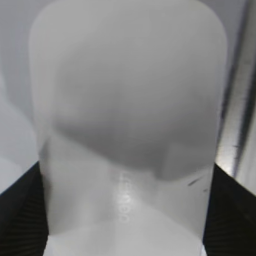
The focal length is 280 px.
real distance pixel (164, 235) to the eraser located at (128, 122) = 4.7 cm
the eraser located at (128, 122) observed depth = 9.1 cm
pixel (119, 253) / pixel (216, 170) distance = 5.0 cm
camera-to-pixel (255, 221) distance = 7.5 cm
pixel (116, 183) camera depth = 10.0 cm
